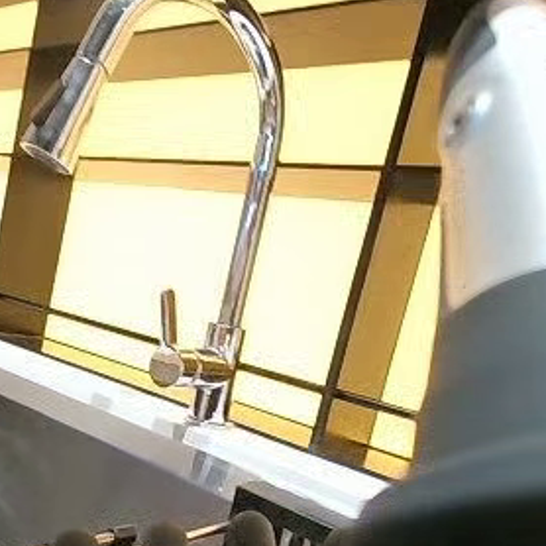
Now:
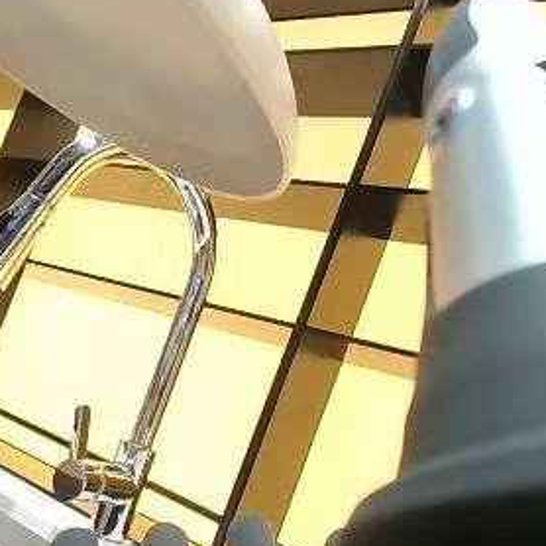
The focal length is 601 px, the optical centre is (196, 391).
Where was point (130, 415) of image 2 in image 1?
[214, 299]
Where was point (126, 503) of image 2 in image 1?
[223, 386]
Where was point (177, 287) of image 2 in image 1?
[246, 153]
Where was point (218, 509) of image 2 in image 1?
[319, 379]
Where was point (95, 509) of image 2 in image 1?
[192, 396]
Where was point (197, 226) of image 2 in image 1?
[266, 66]
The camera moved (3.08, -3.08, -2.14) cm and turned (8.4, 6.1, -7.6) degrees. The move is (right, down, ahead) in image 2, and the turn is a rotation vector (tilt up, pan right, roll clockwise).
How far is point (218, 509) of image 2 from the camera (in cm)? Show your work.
In image 1: (319, 379)
Lens distortion: small
Without the rotation = (319, 379) rotated by (-8.4, -6.1, 7.6) degrees = (249, 479)
Parallax in x = 249 - 218 = 31 px
Pixels from centre = 249 - 196 = 53 px
Depth = (focal length · move right - pixels from centre · move ahead) / parallax = (601 · 3.08 - 53 · (-2.14)) / 31 = (1851.08 - (-113.42)) / 31 = 1964.5 / 31 = 63.4 cm
